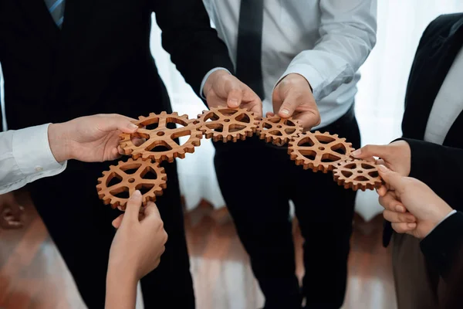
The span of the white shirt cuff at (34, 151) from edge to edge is 0.06 m.
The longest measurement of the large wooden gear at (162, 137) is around 0.13 m.
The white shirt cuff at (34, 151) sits 1.27 m from the camera.
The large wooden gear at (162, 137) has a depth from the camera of 1.26 m.
